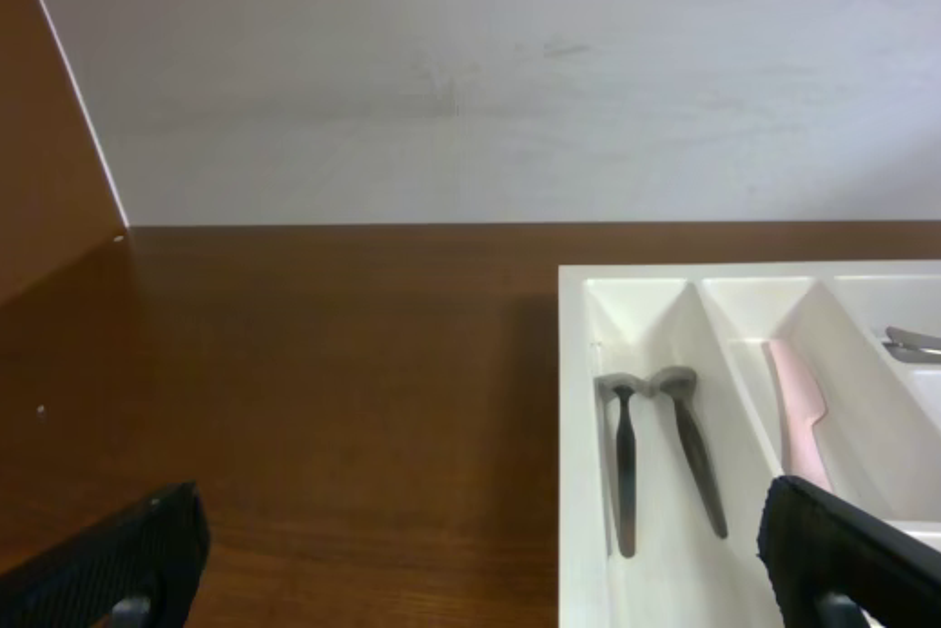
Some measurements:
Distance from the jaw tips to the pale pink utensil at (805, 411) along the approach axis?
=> 209 mm from the fingertips.
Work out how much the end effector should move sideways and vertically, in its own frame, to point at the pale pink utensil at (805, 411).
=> You'd move 186 mm to the right and 135 mm down.
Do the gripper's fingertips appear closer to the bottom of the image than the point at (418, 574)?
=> No.
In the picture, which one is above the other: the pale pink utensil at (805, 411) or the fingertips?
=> The pale pink utensil at (805, 411) appears above the fingertips in the picture.
